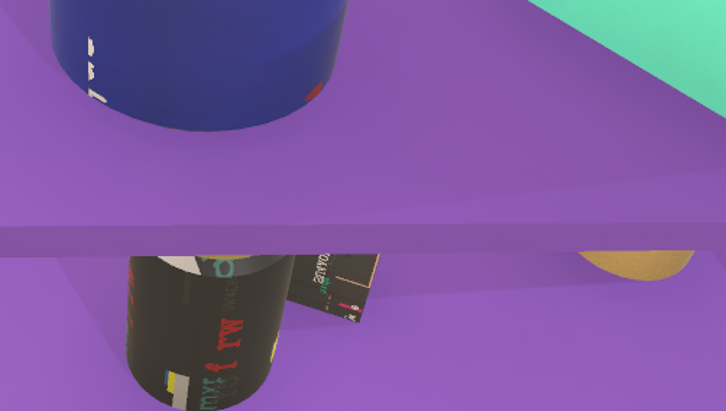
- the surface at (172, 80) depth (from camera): 24.5 centimetres
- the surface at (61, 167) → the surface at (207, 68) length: 4.3 centimetres
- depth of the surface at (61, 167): 24.9 centimetres
